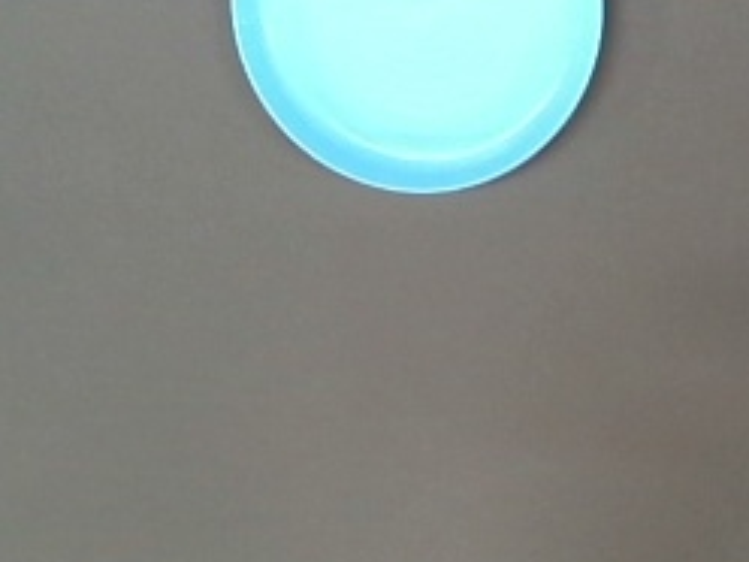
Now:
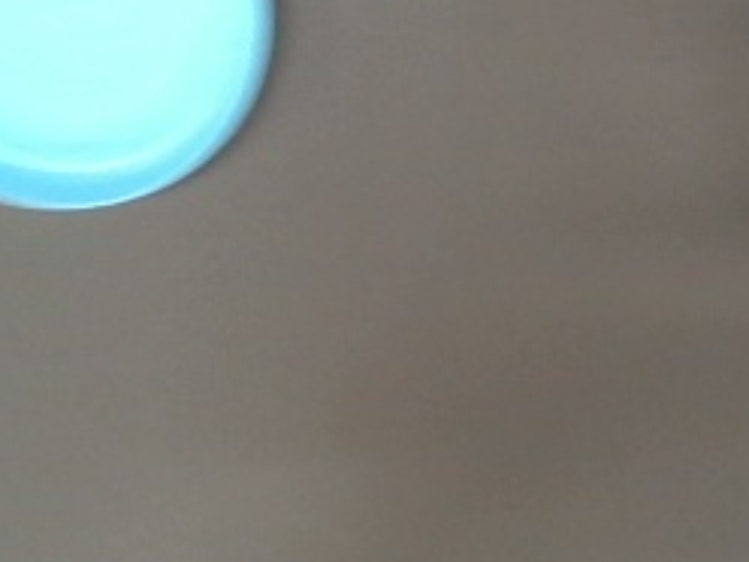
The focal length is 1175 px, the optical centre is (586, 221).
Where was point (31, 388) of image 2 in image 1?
[352, 353]
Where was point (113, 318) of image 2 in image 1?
[431, 297]
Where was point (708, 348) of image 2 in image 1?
out of view
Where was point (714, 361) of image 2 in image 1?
out of view
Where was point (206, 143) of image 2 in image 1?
[535, 142]
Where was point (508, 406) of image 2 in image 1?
out of view
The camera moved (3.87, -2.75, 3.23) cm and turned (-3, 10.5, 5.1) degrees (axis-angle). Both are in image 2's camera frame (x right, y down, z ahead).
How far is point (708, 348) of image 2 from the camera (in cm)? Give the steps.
In image 1: out of view, so can't triangulate
Depth ≈ 62.7 cm
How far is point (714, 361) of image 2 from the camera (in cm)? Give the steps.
In image 1: out of view, so can't triangulate
Depth ≈ 62.9 cm
